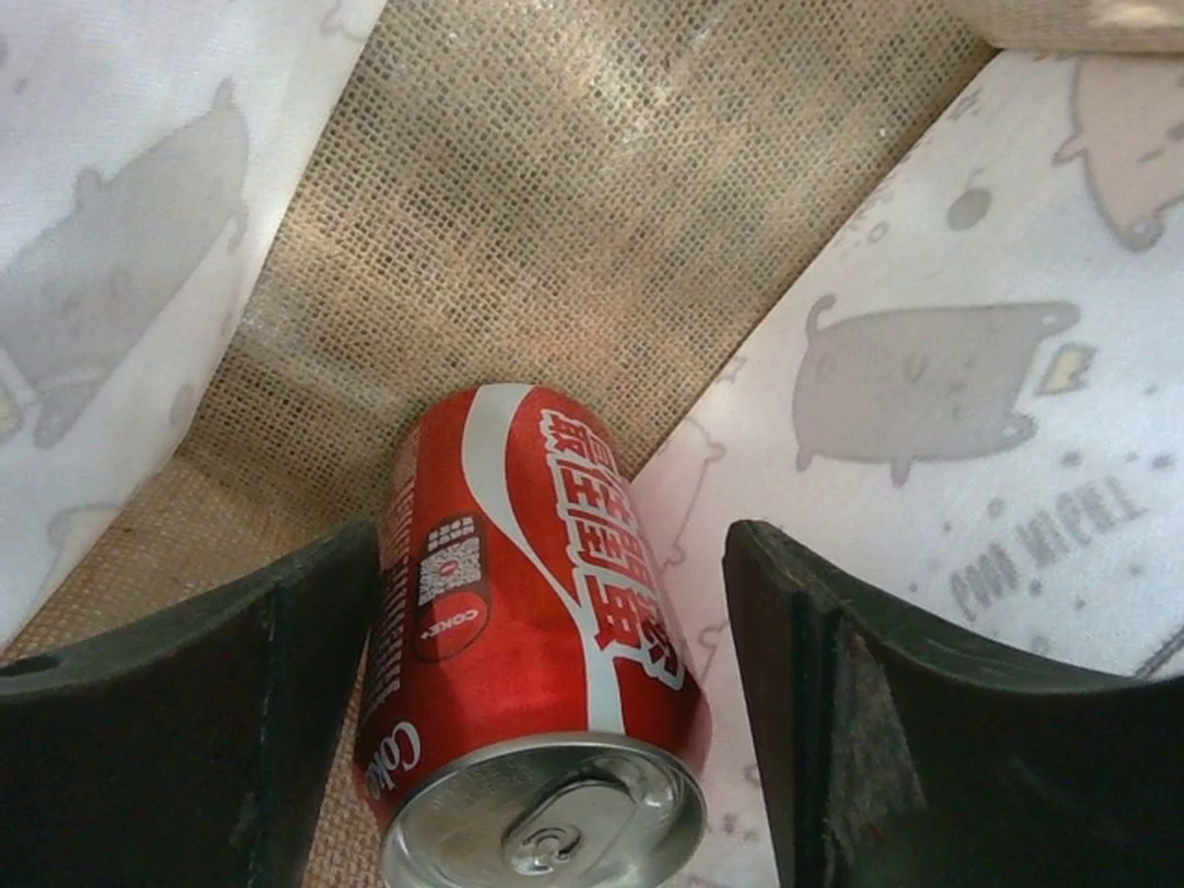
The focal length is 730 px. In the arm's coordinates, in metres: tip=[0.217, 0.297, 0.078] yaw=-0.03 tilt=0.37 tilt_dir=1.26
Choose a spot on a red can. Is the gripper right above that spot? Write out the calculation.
Red can: pixel (528, 620)
Where the gripper would land: (553, 532)
Gap right in the image ≈ -0.007 m
Gap up in the image ≈ 0.008 m (measured in the arm's xy plane; from this camera angle, the point appears below the landing spot)
Image right, in the arm's axes = (cos(yaw), sin(yaw)) = (cos(-0.03), sin(-0.03)) = (1.000, -0.030)
Image up, in the arm's axes = (-sin(yaw), cos(yaw)) = (0.030, 1.000)
Move = gap right × image right + gap up × image up = -0.007 × (1.000, -0.030) + 0.008 × (0.030, 1.000) = (-0.007, 0.008) m
Target = tip + move = (0.217, 0.297) + (-0.007, 0.008) = (0.210, 0.305) m
Length of the move = √((-0.007)² + 0.008²) = 0.011 m
Lined up (within 0.02 m)? 0.011 < 0.02, so yes
